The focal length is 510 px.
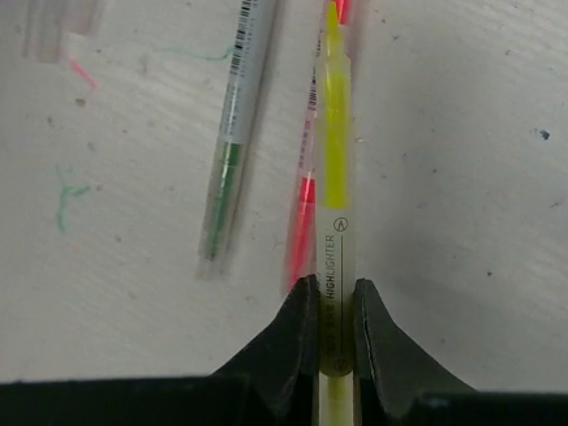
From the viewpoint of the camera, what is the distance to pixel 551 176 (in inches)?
5.84

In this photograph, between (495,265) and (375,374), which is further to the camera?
(495,265)

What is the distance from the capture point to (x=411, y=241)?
0.168 m

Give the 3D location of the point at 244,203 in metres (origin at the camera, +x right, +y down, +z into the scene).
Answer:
(-0.013, -0.003, 0.182)

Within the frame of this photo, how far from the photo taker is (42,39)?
0.615 feet

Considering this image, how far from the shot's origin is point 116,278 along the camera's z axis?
0.682 feet

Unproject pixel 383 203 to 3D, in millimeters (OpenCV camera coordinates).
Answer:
(33, -3, 167)

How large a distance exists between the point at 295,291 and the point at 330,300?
0.035 feet

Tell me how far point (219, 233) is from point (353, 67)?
0.242 feet

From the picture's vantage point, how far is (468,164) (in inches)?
6.10

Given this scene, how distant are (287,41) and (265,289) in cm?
8.7

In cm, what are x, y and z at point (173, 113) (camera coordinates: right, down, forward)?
(-3.8, -3.4, 18.1)

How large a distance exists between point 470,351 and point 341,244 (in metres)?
0.081

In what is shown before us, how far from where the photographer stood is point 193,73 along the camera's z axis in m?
0.174

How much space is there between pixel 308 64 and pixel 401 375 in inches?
4.30

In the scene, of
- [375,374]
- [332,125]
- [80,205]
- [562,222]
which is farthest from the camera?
[80,205]

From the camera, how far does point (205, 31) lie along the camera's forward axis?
0.169 metres

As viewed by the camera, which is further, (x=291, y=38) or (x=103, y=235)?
(x=103, y=235)

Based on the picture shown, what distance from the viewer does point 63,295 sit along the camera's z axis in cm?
21.8

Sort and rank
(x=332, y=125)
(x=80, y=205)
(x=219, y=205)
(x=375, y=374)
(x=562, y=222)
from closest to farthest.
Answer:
(x=375, y=374) < (x=332, y=125) < (x=562, y=222) < (x=219, y=205) < (x=80, y=205)

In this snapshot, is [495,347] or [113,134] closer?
[495,347]

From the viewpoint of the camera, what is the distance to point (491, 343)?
0.169 metres

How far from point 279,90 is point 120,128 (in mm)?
61
